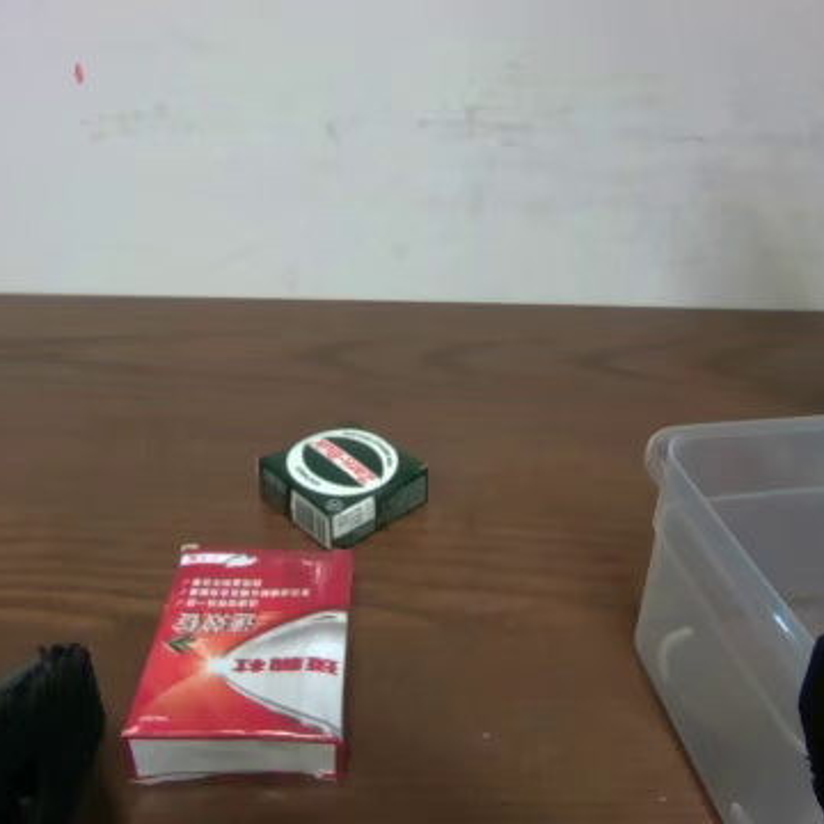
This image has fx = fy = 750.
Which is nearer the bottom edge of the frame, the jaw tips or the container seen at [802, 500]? the jaw tips
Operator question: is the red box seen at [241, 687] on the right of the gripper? no
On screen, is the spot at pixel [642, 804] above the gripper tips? no
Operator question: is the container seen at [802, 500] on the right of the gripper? yes
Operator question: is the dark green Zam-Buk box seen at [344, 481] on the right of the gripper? no
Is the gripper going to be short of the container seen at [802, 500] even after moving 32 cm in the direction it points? no
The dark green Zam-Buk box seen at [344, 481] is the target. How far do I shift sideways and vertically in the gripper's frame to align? 4.4 cm to the left and 11.7 cm down
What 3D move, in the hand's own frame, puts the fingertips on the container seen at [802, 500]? 15.5 cm to the right, 9.8 cm down and 19.4 cm forward
